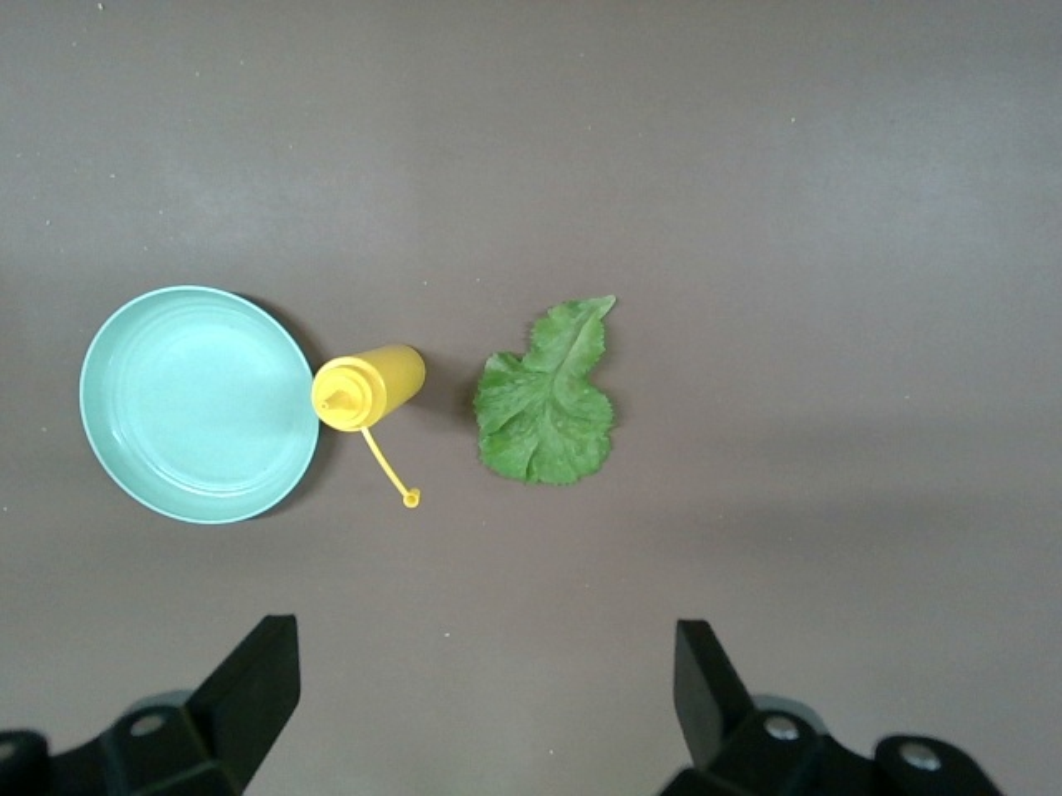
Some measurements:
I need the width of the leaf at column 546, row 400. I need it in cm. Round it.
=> 10
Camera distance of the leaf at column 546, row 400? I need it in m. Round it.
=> 0.53
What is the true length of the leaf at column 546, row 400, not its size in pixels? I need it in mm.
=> 144
